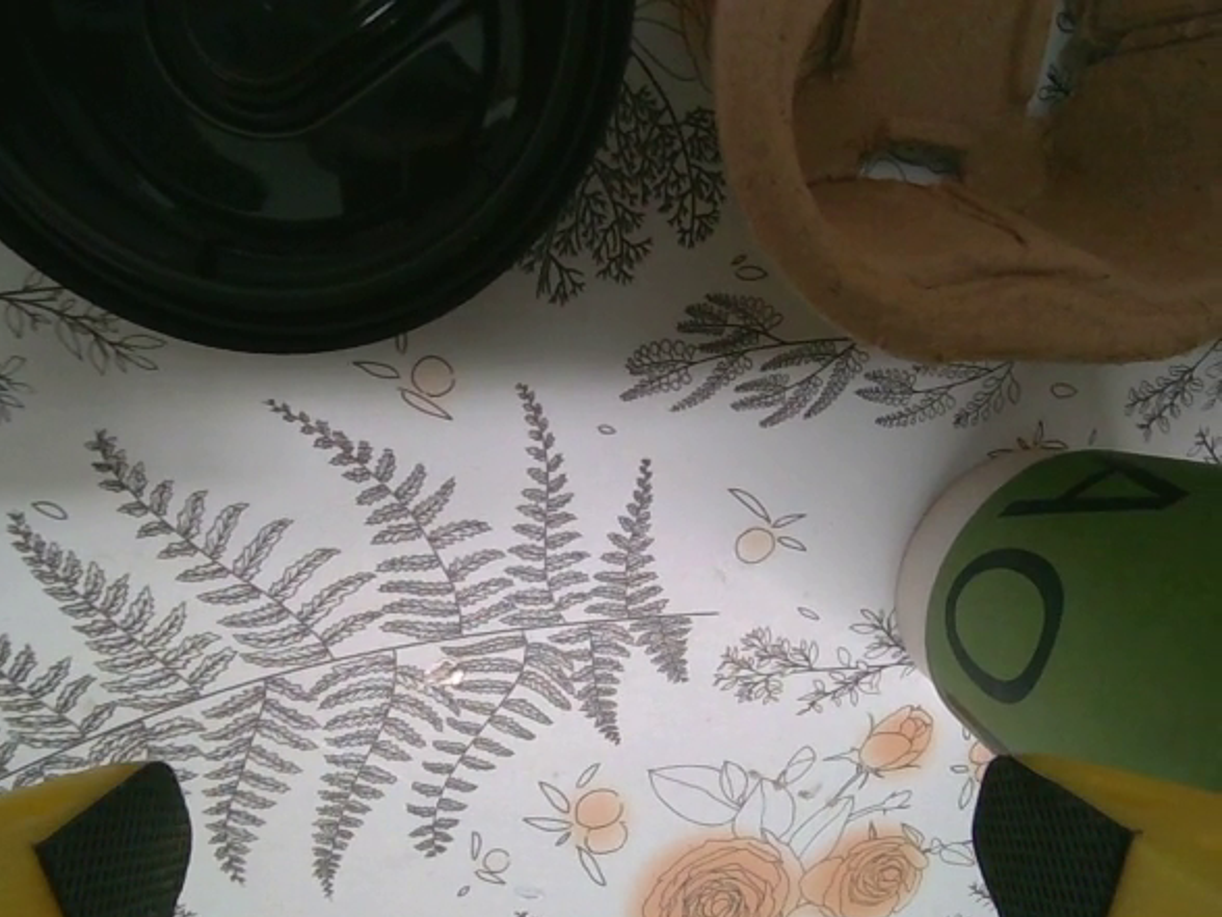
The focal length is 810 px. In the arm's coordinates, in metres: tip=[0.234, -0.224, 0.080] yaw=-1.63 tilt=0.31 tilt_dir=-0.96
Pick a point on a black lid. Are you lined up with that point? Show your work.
Black lid: pixel (250, 175)
Where the gripper would land: (490, 592)
Gap right in the picture ≈ -0.034 m
Gap up in the picture ≈ 0.073 m
Picture right, in the arm's axes = (cos(yaw), sin(yaw)) = (cos(-1.63), sin(-1.63)) = (-0.059, -0.998)
Picture up, in the arm's axes = (-sin(yaw), cos(yaw)) = (0.998, -0.059)
Move = gap right × picture right + gap up × picture up = -0.034 × (-0.059, -0.998) + 0.073 × (0.998, -0.059) = (0.075, 0.030) m
Goal = tip + move = (0.234, -0.224) + (0.075, 0.030) = (0.309, -0.194) m
Length of the move = √(0.075² + 0.030²) = 0.081 m
Lined up (within 0.02 m)? 0.081 ≥ 0.02, so no
